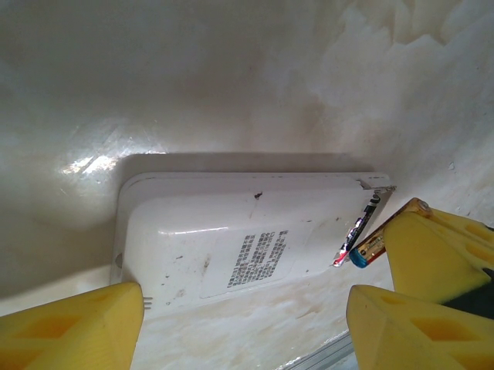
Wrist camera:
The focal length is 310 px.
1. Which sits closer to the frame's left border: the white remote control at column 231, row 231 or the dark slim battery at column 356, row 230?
the white remote control
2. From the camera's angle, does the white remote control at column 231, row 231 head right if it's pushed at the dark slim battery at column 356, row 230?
yes
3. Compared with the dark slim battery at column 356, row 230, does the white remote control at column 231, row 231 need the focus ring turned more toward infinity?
no
